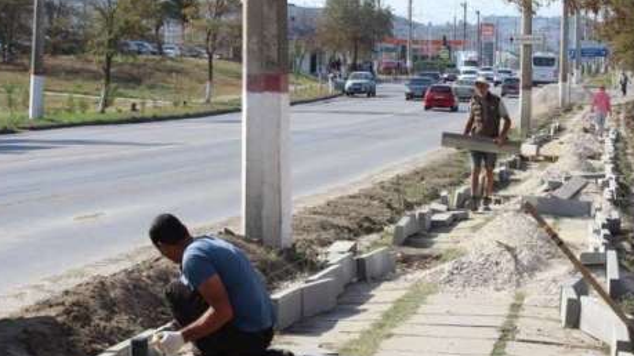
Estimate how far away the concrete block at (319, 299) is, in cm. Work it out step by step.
Endpoints: (320, 279), (319, 314)
Actual size ≈ 25.8 cm
Size in pixels = √((320 − 319)² + (314 − 279)²) = 35 px
Focal length ≈ 1220 px
Depth = focal length × actual size ÷ size in pixels = 1220 × 25.8 ÷ 35 = 899.3 cm
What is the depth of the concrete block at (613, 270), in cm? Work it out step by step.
Endpoints: (613, 249), (613, 297)
Actual size ≈ 36.0 cm
Size in pixels = 297 − 249 = 48 px
Depth = focal length × actual size ÷ size in pixels = 1220 × 36.0 ÷ 48 = 915.0 cm
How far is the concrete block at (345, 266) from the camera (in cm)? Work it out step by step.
Endpoints: (340, 256), (355, 281)
Actual size ≈ 24.1 cm
Size in pixels = √((355 − 340)² + (281 − 256)²) = 29 px
Depth = focal length × actual size ÷ size in pixels = 1220 × 24.1 ÷ 29 = 1013.9 cm
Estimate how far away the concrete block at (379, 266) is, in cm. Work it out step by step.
Endpoints: (356, 264), (395, 264)
Actual size ≈ 34.0 cm
Size in pixels = 395 − 356 = 39 px
Depth = focal length × actual size ÷ size in pixels = 1220 × 34.0 ÷ 39 = 1063.6 cm
